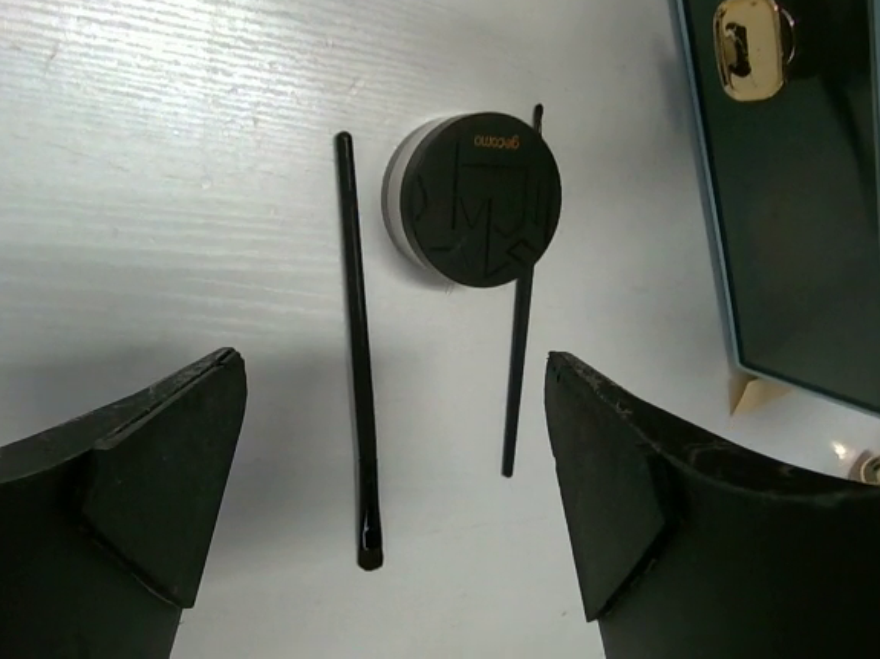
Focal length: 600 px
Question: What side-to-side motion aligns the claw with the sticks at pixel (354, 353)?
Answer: Close to 1.8 cm left.

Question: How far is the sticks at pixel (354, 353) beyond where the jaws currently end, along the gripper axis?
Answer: Around 4.7 cm to go.

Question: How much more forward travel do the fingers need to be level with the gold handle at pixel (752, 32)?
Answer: Approximately 13.5 cm.

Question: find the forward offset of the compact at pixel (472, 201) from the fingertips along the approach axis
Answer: 7.7 cm or so.

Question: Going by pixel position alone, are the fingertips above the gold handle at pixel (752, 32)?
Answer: No.

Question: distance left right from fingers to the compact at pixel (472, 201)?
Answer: Probably 2.5 cm right.

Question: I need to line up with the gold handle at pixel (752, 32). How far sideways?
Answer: 13.0 cm right or so.

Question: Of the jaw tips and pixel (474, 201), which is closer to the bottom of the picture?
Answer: The jaw tips are nearer the bottom of the picture than pixel (474, 201).

